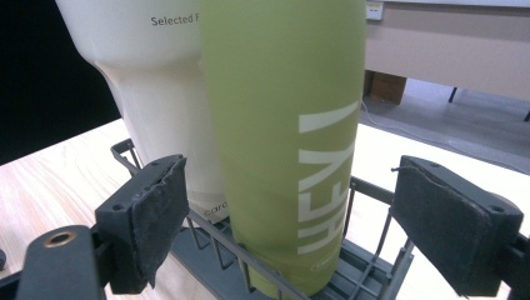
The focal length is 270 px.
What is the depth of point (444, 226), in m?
0.074
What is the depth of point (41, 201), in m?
0.328
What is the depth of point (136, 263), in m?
0.067
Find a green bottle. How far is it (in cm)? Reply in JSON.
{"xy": [284, 45], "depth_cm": 8.6}
